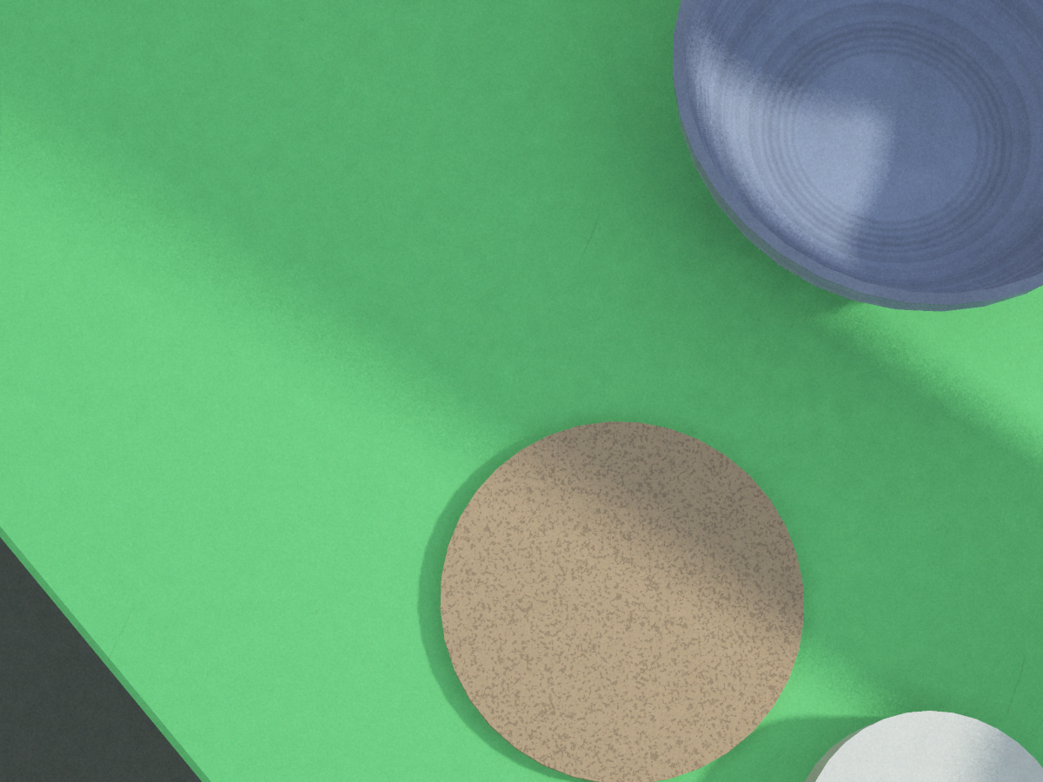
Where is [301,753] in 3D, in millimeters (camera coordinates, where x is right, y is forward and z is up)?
(-58, 451, -96)

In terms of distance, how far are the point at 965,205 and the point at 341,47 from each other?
18.9 cm

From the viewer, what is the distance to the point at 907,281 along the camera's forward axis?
1.555 feet

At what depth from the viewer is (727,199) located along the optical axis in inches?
17.46

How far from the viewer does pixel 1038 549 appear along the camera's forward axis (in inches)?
18.48

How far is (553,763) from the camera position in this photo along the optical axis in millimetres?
447

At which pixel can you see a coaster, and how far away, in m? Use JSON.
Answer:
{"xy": [621, 602], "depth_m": 0.459}

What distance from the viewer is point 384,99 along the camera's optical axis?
50.3cm

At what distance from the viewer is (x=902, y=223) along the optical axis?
49.1 cm

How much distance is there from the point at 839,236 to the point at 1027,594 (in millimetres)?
113

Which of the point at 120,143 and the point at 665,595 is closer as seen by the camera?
the point at 665,595

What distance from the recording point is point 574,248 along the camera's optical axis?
1.611 feet

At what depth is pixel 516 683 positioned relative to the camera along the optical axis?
1.485ft

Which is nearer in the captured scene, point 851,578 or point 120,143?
point 851,578

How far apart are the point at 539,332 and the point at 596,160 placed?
56 mm

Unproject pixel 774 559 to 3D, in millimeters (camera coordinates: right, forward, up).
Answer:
(69, 463, -46)

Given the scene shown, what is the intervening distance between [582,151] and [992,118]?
12.1 centimetres
